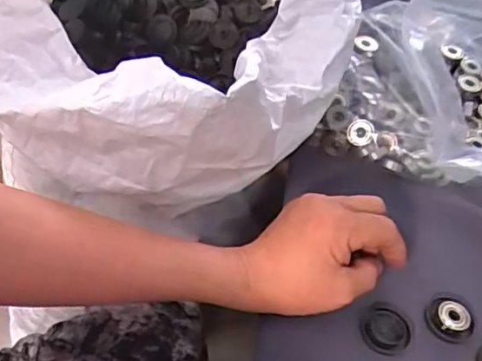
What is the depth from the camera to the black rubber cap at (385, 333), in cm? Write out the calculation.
Opposite edges: (360, 330), (410, 330)
Physical span across the line of sight ≈ 3.5 cm
Span in pixels = 410 − 360 = 50 px
Focal length ≈ 550 px
Depth = focal length × physical span / span in pixels = 550 × 3.5 / 50 = 38.5 cm
